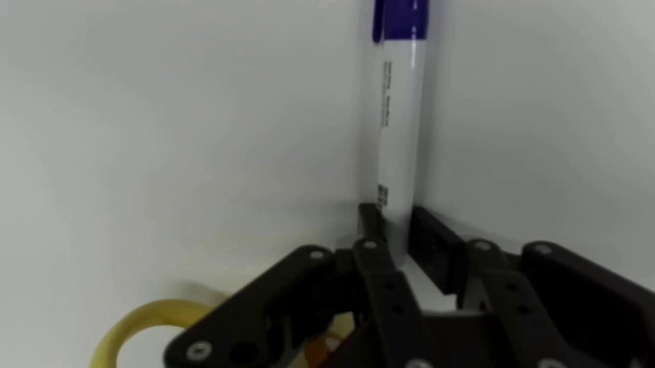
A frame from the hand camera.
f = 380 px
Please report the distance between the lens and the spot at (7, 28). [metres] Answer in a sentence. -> I'd say 0.164 m.
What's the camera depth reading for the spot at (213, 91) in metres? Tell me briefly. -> Looks like 0.162 m.
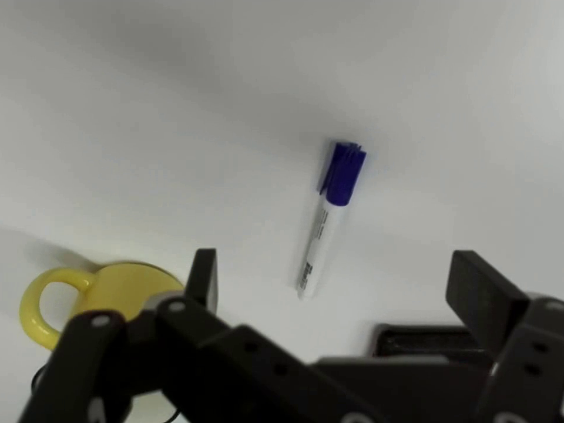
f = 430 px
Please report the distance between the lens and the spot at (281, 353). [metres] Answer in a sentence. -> I'd say 0.091 m.
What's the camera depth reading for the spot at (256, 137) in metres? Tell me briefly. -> Looks like 0.262 m.
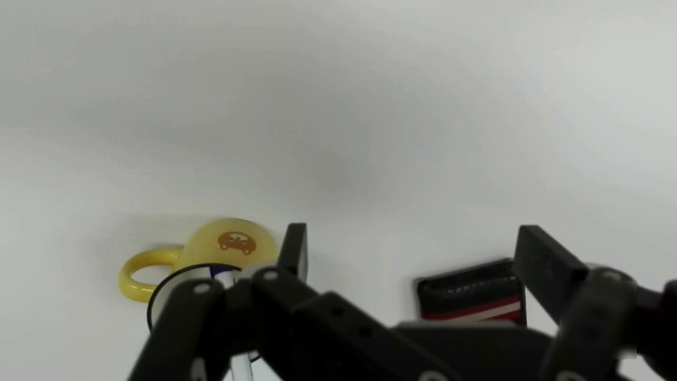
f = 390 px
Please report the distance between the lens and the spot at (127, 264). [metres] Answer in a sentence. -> I'd say 0.338 m.
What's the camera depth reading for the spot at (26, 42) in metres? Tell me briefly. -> Looks like 0.279 m.
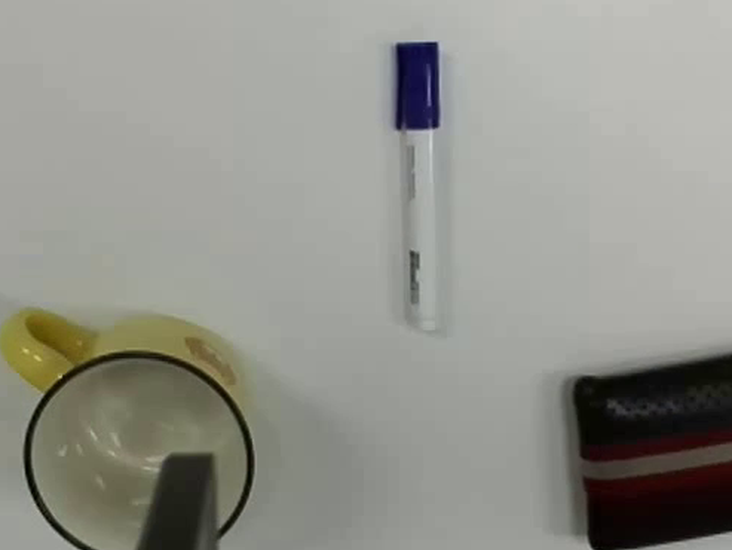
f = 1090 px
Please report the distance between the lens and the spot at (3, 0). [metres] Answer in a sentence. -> I'd say 0.486 m.
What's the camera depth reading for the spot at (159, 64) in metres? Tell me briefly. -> Looks like 0.497 m.
